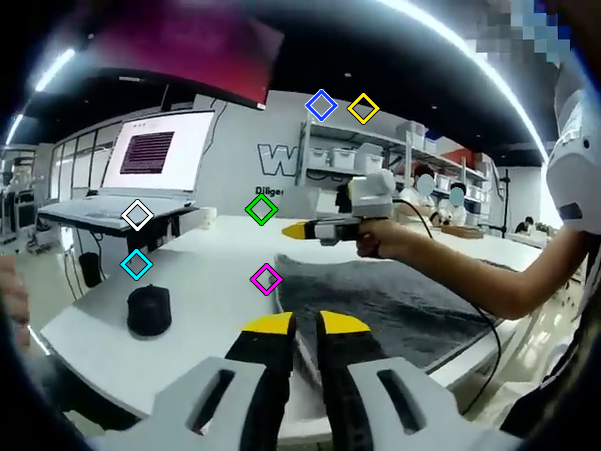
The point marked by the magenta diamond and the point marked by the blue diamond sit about 323.8 cm from each other.
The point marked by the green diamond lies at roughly 291.6 cm from the camera.
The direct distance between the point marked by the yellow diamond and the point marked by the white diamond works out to 365.4 cm.
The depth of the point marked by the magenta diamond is 35.6 cm.
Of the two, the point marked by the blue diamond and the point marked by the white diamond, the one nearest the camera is the point marked by the white diamond.
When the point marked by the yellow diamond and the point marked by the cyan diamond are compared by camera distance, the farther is the point marked by the yellow diamond.
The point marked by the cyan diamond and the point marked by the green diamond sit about 264.0 cm from each other.
